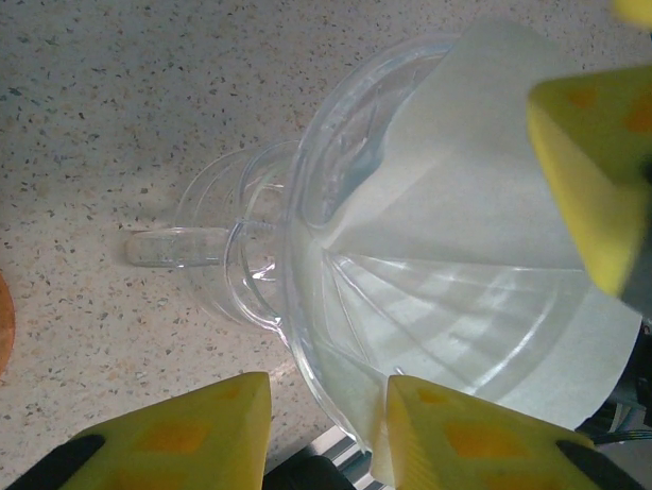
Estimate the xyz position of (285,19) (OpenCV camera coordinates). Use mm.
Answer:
(-26, -144, 261)

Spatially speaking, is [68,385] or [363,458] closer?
[68,385]

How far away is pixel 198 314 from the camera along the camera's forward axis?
240mm

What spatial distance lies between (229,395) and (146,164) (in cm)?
18.5

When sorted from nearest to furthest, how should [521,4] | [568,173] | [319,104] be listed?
[568,173], [319,104], [521,4]

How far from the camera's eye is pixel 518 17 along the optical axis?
0.357 m

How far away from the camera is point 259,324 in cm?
25.6

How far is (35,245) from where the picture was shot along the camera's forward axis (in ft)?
0.669

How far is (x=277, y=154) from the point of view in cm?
26.0

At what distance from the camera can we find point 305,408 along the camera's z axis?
271mm

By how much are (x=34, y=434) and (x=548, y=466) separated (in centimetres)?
24.0

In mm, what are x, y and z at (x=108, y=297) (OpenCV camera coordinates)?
(-116, 28, 219)

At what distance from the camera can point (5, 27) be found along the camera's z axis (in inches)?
7.78

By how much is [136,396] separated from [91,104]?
159 mm

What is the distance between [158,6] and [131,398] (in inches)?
8.56

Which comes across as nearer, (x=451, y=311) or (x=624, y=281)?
(x=624, y=281)

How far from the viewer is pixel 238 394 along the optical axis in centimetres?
7.8

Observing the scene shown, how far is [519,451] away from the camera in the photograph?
0.198ft

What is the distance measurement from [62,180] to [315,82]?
16.1cm

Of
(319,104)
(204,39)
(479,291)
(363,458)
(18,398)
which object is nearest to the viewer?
(479,291)

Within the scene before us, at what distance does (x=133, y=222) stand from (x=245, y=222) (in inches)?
2.48

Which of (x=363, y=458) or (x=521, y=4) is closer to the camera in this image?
(x=363, y=458)

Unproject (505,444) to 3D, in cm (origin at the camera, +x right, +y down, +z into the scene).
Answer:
(2.8, 3.1, 6.3)
